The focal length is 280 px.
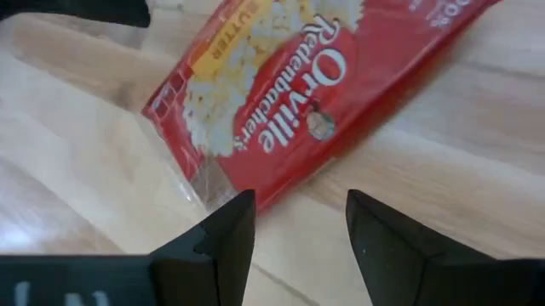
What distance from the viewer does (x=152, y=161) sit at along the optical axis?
0.184 meters

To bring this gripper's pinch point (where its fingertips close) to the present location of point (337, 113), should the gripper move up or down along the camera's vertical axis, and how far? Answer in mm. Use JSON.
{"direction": "up", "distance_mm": 36}

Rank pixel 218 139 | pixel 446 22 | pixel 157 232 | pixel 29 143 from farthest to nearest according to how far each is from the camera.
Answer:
pixel 29 143
pixel 157 232
pixel 218 139
pixel 446 22

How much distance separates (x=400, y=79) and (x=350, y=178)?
0.153ft

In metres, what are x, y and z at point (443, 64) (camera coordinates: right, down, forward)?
(0.071, -0.038, 0.113)

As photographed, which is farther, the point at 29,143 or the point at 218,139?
the point at 29,143

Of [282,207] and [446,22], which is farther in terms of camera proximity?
[282,207]

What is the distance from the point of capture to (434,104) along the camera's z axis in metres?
0.113

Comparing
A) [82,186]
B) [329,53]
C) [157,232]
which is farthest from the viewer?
[82,186]

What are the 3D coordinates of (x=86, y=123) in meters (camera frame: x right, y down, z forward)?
(-0.152, -0.025, 0.222)

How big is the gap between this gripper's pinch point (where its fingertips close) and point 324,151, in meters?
0.026

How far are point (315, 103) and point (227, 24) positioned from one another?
0.069 m

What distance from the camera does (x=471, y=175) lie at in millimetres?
105

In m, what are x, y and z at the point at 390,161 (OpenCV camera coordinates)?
(0.051, 0.003, 0.119)

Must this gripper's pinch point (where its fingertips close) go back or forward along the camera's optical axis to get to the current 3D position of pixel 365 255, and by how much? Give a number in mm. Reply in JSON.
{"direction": "back", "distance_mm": 23}

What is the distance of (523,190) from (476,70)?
1.91 inches

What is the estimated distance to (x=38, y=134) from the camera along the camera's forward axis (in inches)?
9.98

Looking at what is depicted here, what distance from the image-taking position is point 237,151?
0.142 m

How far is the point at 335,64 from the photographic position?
118mm

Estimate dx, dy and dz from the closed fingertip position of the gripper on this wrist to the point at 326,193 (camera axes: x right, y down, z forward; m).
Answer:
(0.015, 0.000, 0.021)

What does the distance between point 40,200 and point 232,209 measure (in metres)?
0.251

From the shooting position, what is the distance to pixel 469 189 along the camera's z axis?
10.5cm

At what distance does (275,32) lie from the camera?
5.24 inches

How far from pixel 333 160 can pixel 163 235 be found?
117 millimetres

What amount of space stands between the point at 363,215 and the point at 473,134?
2.34 inches

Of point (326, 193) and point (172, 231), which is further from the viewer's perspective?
point (172, 231)

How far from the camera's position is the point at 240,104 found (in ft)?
0.463
